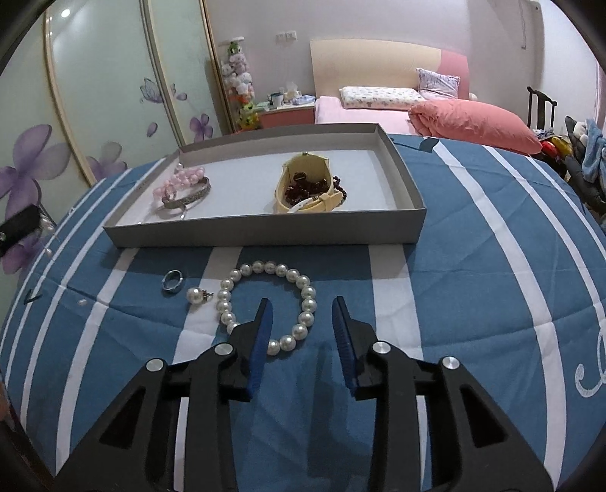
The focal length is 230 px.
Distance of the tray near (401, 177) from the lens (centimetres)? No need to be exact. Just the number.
21

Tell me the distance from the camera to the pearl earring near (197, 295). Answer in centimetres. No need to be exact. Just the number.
16

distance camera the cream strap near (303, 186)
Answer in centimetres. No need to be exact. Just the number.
23

